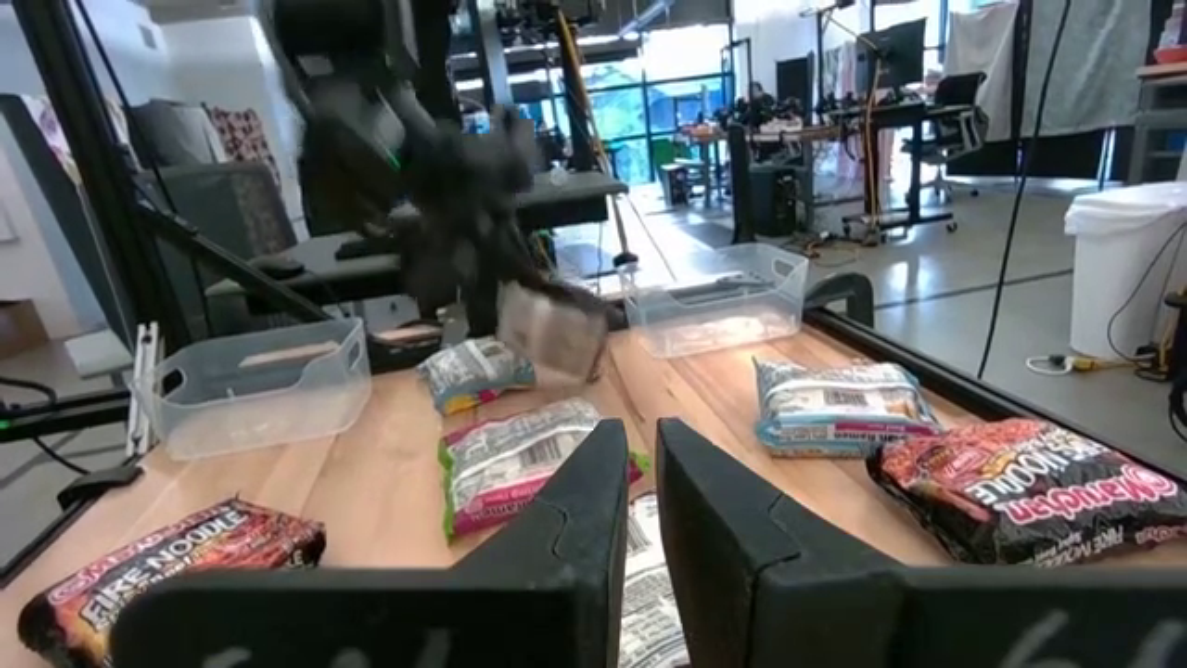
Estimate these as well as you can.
Question: Based on this photo, what's the distance between the packet @ (x=835, y=411) and the bin @ (x=1123, y=221) (feet)?
Answer: 7.8 ft

Question: Along whichever side is longest, how long is the packet @ (x=835, y=411) (feet)?
Answer: 0.4 ft

